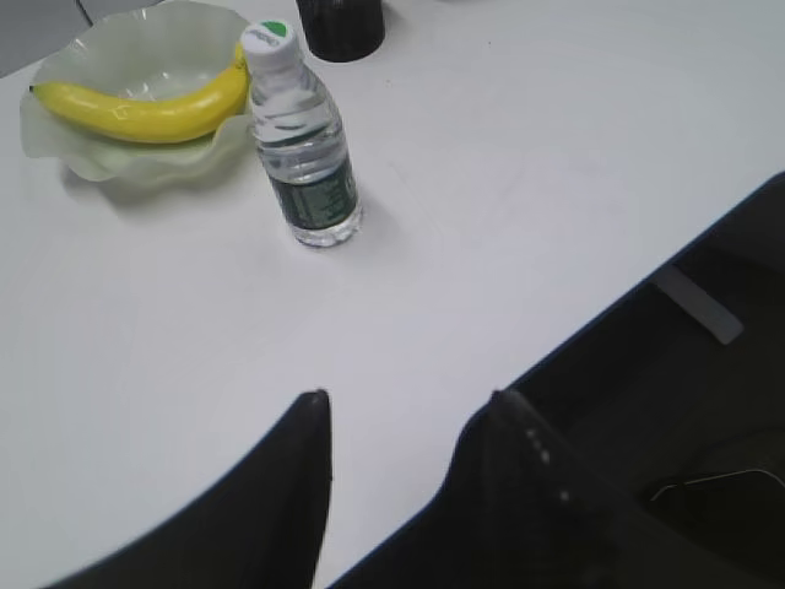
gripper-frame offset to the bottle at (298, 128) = Left: 6.2 centimeters / up: 2.5 centimeters / forward: 27.3 centimeters.
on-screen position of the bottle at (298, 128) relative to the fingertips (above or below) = Above.
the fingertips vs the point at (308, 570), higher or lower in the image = Higher.
